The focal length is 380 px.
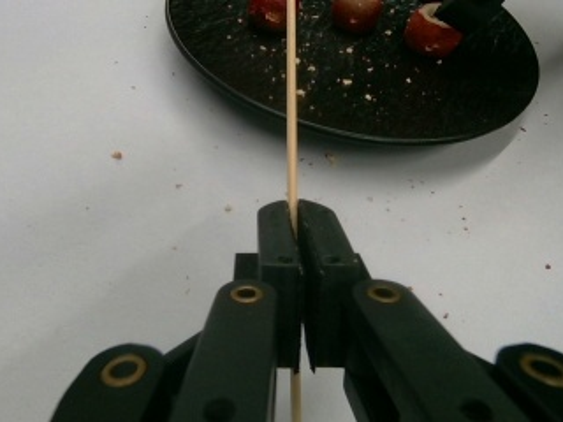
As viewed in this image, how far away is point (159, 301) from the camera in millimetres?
132

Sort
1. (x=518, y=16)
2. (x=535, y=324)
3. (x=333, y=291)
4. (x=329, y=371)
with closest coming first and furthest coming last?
(x=333, y=291), (x=329, y=371), (x=535, y=324), (x=518, y=16)

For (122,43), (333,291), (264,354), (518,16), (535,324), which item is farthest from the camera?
(518,16)

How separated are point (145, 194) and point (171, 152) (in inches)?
1.02

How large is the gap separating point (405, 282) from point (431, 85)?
0.12 metres

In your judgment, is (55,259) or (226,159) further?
(226,159)

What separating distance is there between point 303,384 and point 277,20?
0.609ft

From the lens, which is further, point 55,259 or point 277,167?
point 277,167

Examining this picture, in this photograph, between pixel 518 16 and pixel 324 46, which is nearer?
pixel 324 46

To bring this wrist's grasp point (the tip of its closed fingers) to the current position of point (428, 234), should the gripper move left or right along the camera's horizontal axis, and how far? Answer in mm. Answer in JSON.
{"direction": "right", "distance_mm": 61}

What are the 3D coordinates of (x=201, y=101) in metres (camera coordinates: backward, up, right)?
(-0.193, 0.056, -0.041)

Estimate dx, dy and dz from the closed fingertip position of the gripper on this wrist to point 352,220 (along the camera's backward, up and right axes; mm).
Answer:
(-51, 3, 29)

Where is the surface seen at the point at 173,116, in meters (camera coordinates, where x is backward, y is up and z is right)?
(-0.184, 0.046, -0.053)

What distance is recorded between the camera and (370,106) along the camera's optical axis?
0.19 meters

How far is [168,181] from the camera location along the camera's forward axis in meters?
0.16

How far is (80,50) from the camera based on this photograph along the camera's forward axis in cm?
20.3

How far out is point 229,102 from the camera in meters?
0.20

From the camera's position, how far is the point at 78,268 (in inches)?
5.26

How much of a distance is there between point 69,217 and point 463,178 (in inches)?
6.96

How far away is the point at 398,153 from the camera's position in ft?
0.63

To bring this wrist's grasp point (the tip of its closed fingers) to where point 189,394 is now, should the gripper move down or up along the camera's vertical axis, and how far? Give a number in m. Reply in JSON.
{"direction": "down", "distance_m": 0.016}

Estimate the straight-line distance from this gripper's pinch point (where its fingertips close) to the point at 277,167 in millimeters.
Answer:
67

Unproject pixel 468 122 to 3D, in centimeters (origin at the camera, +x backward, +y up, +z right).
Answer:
(-18.3, 4.1, 8.6)

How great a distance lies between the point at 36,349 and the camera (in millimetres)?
116

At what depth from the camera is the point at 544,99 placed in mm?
238

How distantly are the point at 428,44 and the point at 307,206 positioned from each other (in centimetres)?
16.8

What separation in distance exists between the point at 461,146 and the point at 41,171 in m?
0.20
